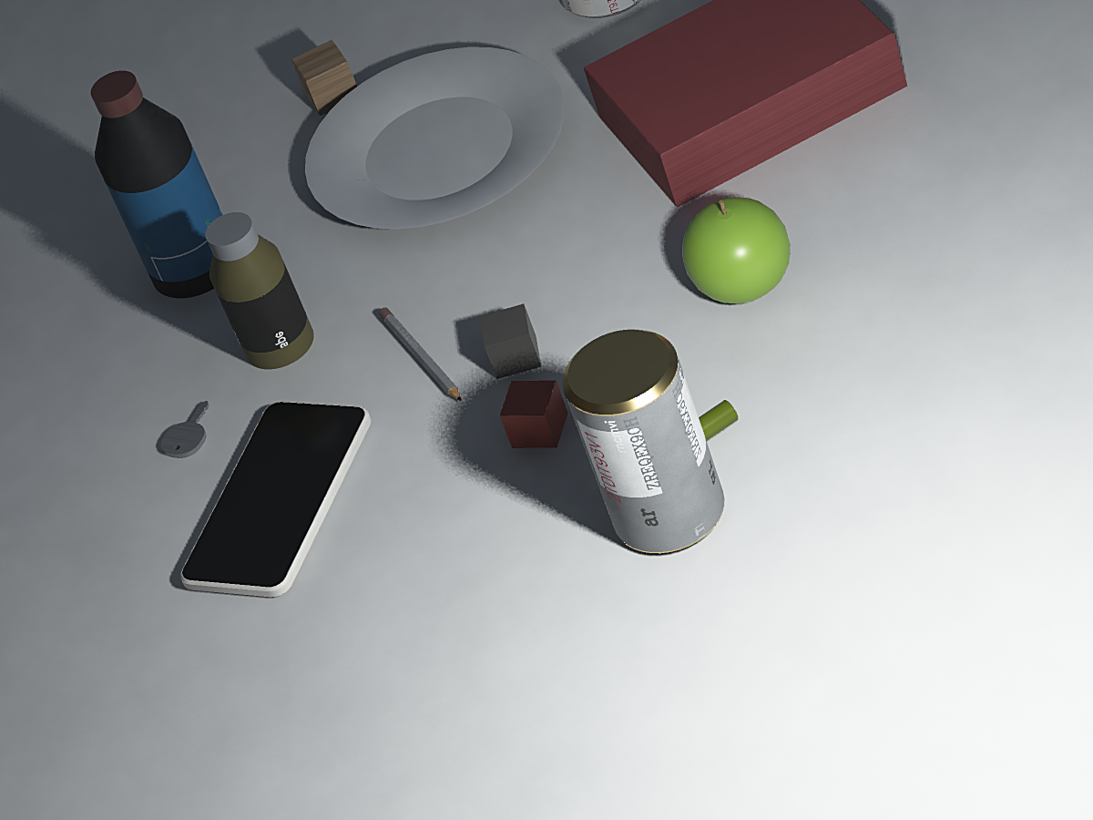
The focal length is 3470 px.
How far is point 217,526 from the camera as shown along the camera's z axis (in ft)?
6.827

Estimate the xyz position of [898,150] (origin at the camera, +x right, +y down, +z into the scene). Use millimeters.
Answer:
(220, -162, 2170)

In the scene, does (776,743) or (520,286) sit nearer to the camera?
(776,743)

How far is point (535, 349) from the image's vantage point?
6.914 feet

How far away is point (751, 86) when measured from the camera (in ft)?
7.155

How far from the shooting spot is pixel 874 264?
2102 millimetres

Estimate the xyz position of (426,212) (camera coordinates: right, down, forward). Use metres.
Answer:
(-0.077, -0.127, 2.230)

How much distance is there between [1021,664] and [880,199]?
15.63 inches

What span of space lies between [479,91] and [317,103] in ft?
0.375

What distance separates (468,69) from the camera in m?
2.326

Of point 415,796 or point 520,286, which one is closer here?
point 415,796

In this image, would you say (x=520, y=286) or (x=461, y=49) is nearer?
(x=520, y=286)

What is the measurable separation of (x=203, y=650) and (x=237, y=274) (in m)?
0.248

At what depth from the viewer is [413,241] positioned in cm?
223.2

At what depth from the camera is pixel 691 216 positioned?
2178 millimetres

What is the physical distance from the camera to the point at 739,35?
2.220m

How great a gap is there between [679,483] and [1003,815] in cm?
28.0
